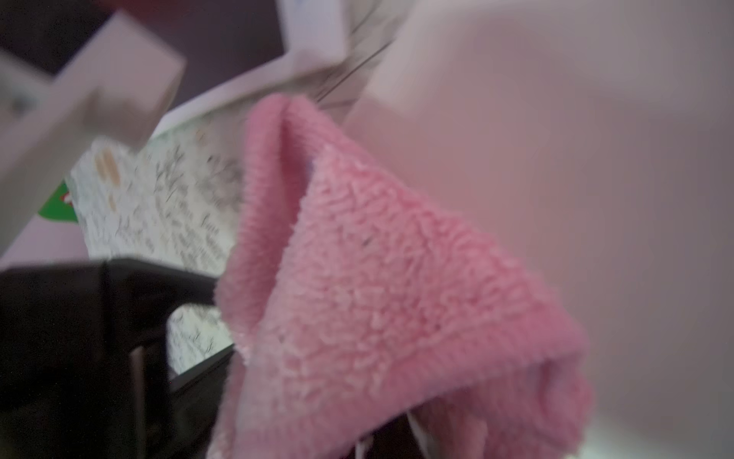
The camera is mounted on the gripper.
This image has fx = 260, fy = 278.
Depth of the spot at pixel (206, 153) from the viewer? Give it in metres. 0.14 m
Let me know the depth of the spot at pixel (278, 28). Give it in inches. 4 in
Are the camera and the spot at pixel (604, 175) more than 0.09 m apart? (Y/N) N
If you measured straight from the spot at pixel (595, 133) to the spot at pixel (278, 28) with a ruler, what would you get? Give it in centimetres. 10 cm
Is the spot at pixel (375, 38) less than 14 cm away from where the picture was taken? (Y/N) Y
